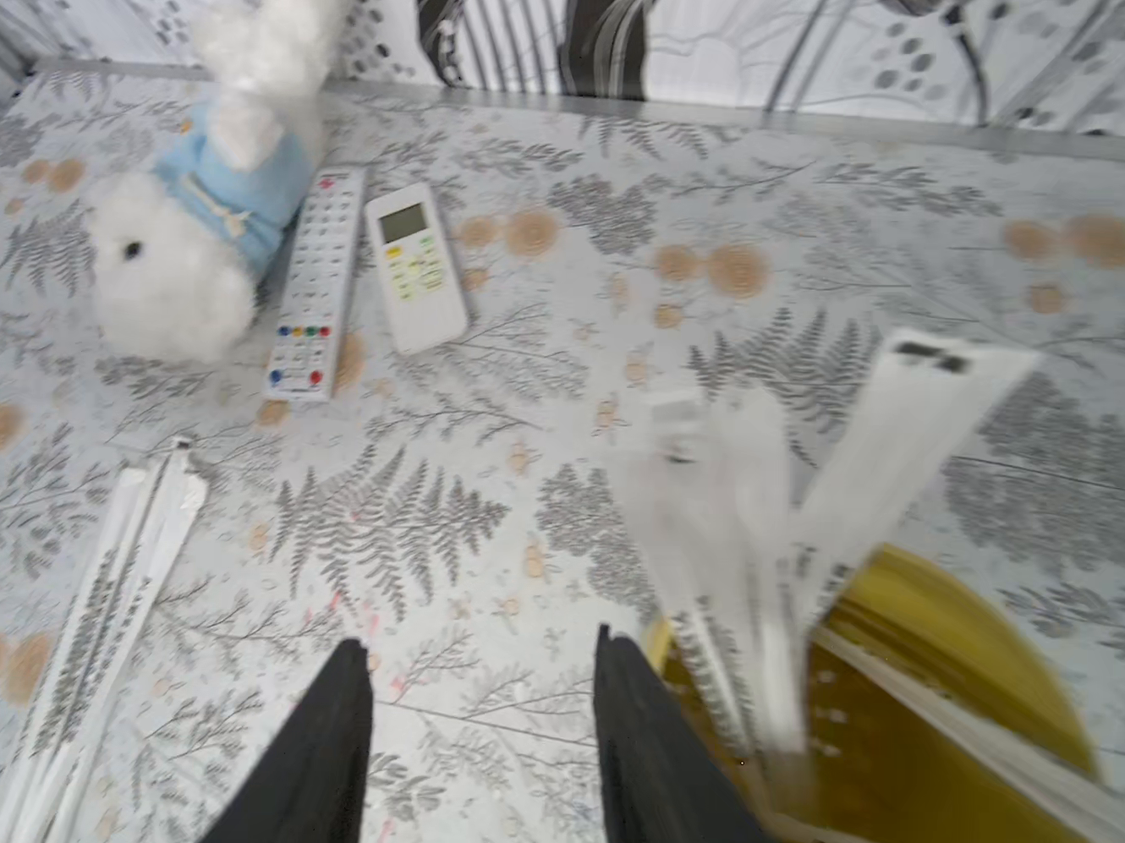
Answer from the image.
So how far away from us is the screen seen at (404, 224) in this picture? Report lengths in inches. 17.0 in.
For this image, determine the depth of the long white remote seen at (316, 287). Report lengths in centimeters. 41.9 cm.
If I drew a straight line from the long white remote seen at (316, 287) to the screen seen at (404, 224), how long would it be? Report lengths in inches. 3.1 in.
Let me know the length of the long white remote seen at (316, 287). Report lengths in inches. 7.0 in.
